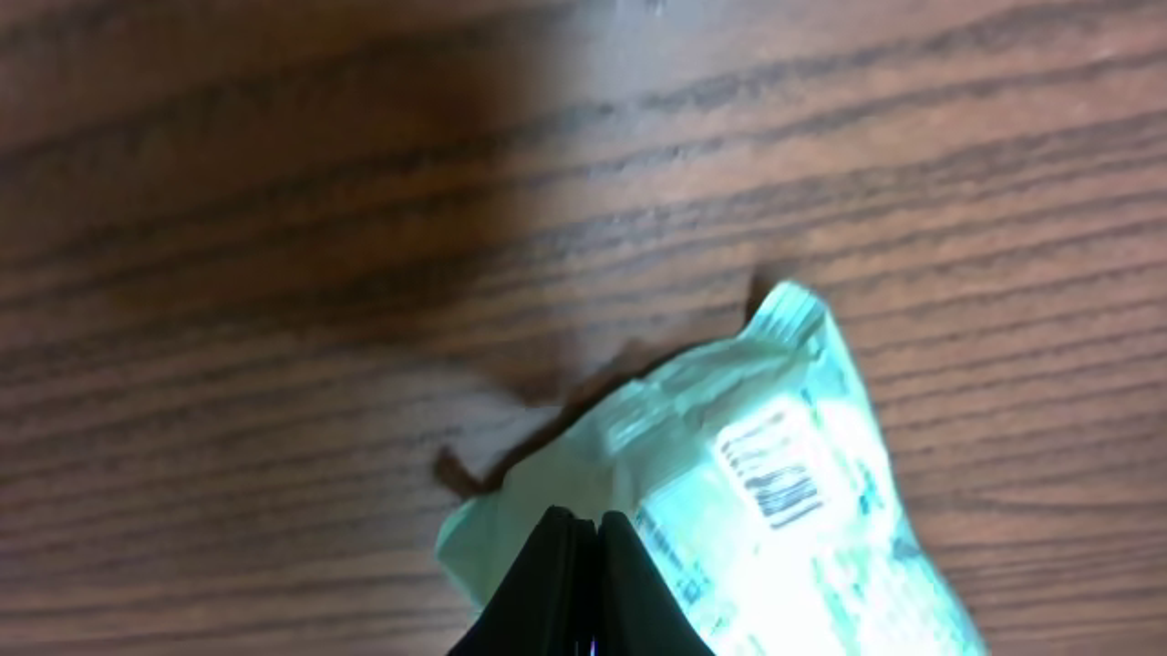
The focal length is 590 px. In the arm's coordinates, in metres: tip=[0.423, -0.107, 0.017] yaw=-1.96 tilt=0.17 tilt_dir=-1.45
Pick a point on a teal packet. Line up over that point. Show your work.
Teal packet: at (726, 449)
Going straight down, the gripper lands at: (569, 490)
Offset right in the image ~ 0.026 m
Offset up in the image ~ 0.012 m
Image right, in the arm's axes = (cos(yaw), sin(yaw)) = (cos(-1.96), sin(-1.96)) = (-0.379, -0.925)
Image up, in the arm's axes = (-sin(yaw), cos(yaw)) = (0.925, -0.379)
Move = offset right * image right + offset up * image up = 0.026 * (-0.379, -0.925) + 0.012 * (0.925, -0.379) = (0.001, -0.029) m
Goal = tip + move = (0.423, -0.107) + (0.001, -0.029) = (0.424, -0.136) m
Length of the move = sqrt(0.001**2 + (-0.029)**2) = 0.029 m
Already lined up (within 0.02 m)? 0.029 >= 0.02, so no
